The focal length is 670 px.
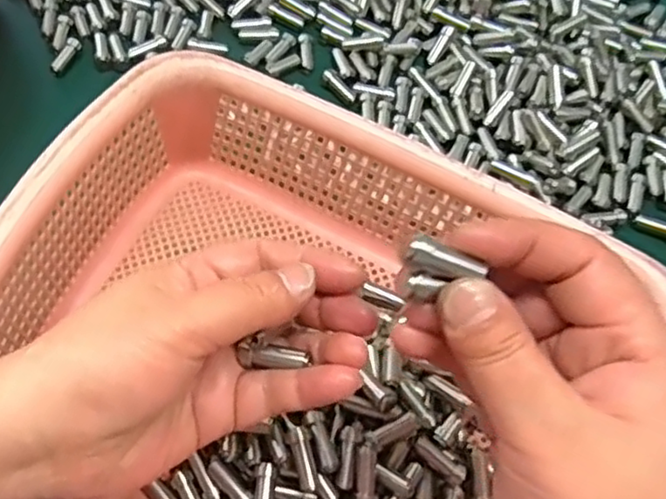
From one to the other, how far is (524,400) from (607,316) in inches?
1.46

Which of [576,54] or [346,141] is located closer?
[346,141]

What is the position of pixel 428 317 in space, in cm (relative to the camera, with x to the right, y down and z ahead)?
(2.8, 2.1, 21.6)

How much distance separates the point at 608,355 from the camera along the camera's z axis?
0.209m

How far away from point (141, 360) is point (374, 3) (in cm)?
34.7

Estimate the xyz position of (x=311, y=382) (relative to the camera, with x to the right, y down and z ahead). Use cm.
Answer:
(-0.8, 4.5, 22.8)

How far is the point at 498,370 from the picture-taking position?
19.9 cm

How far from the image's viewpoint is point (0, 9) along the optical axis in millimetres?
413

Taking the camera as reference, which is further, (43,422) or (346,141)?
(346,141)

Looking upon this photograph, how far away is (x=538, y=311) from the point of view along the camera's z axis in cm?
22.7

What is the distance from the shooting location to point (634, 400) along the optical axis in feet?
0.658

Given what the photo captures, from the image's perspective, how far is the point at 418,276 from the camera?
0.677 feet

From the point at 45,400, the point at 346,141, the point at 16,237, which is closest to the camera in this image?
the point at 45,400

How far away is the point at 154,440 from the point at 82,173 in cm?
14.3

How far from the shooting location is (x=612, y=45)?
18.83 inches

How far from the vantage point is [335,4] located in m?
0.462

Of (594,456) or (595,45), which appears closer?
(594,456)

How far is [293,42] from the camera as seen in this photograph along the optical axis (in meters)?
0.441

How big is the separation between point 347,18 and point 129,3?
0.148 metres

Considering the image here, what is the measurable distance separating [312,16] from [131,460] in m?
0.335

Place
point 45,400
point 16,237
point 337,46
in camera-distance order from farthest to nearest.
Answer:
point 337,46, point 16,237, point 45,400

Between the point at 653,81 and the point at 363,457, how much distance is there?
0.328 m

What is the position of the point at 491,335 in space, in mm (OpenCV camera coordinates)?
(44, 24, 201)
